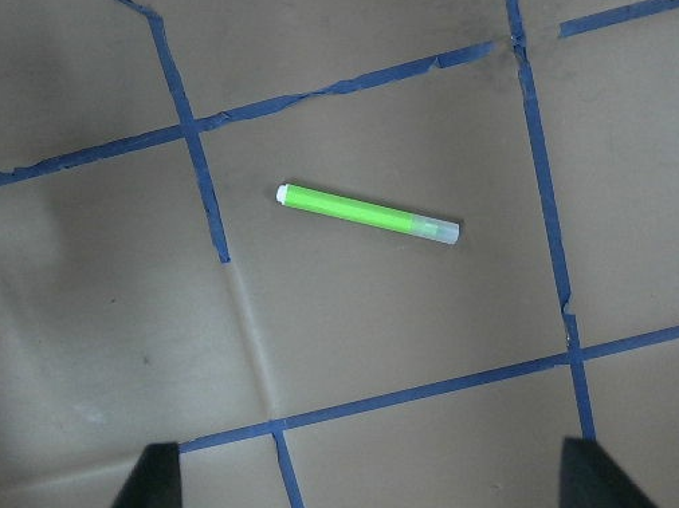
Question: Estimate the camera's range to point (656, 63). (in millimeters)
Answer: 431 millimeters

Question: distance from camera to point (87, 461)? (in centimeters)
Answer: 50.1 centimeters

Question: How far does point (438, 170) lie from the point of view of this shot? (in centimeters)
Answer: 44.7 centimeters

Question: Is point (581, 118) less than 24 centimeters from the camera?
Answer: no

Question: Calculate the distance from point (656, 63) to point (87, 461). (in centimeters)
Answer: 52.3 centimeters

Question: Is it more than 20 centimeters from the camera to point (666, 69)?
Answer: yes

